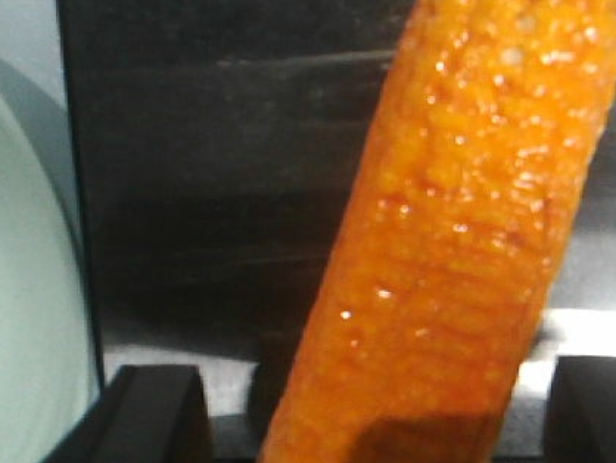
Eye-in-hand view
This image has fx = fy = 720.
I need to know which is nearer the camera, pixel (40, 30) or pixel (336, 314). Format: JSON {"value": "pixel (336, 314)"}
I need to know which is nearer the camera, pixel (248, 173) or pixel (47, 366). Format: JSON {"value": "pixel (248, 173)"}
I need to know which is nearer the camera, pixel (288, 192) or pixel (442, 148). Format: JSON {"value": "pixel (442, 148)"}
how far pixel (248, 173) from pixel (442, 148)
(in cm) Format: JSON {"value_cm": 5.4}
In this picture, how far from the camera is pixel (261, 64), in cm? Format: JSON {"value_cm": 14.5}
